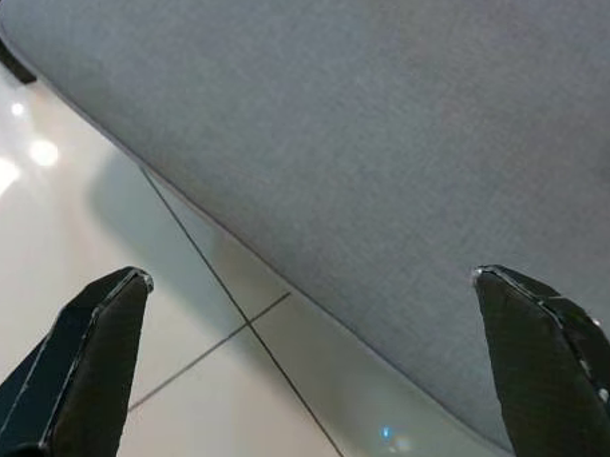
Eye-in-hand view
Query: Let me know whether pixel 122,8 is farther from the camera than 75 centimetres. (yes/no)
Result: no
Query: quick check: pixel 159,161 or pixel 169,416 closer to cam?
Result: pixel 159,161
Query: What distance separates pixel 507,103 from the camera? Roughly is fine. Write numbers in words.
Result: thirty-two centimetres
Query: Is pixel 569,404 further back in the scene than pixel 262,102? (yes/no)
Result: no
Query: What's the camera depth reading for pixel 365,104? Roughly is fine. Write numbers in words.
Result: thirty-four centimetres
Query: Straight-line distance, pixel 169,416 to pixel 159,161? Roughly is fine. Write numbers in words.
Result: forty-five centimetres
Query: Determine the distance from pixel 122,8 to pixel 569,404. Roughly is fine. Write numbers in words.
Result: forty-two centimetres
